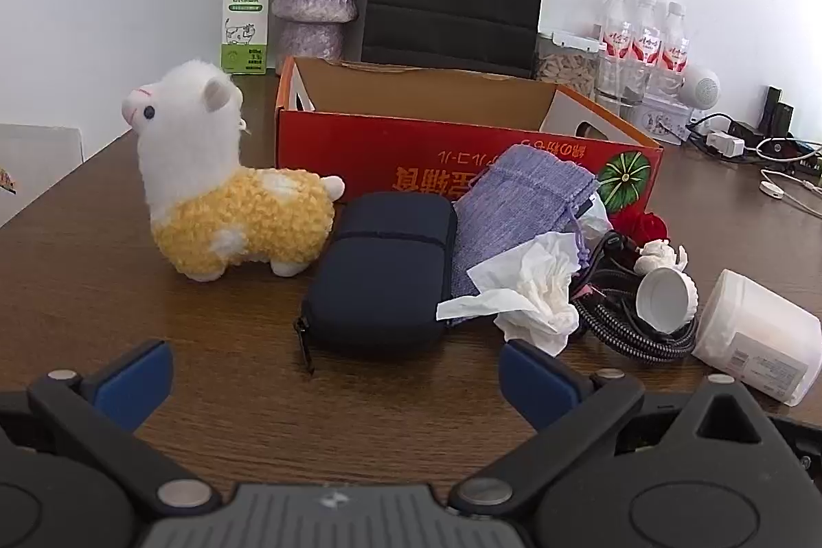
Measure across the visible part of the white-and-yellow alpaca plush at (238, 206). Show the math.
Real size ~ 13.9 cm
Endpoints: (123, 100), (305, 268)
Apparent size = sqrt((305 - 123)**2 + (268 - 100)**2) = 248 px
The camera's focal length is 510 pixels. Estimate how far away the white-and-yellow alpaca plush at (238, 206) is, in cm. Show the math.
Depth = focal length * real size / apparent size = 510 * 13.9 / 248 = 28.6 cm
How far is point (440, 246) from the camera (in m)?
0.278
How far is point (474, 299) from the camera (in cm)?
23.0
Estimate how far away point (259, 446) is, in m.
0.192
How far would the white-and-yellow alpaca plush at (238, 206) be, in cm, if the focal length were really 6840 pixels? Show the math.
Depth = focal length * real size / apparent size = 6840 * 13.9 / 248 = 383.4 cm
